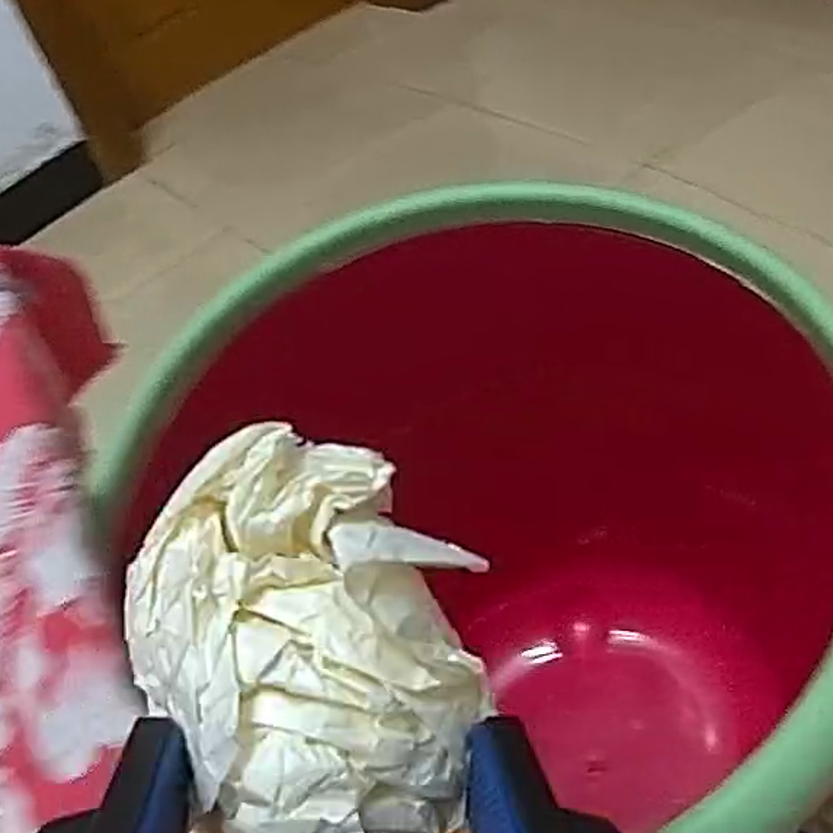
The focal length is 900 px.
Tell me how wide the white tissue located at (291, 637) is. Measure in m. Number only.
0.061

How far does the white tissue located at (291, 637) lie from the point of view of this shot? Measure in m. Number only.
0.110

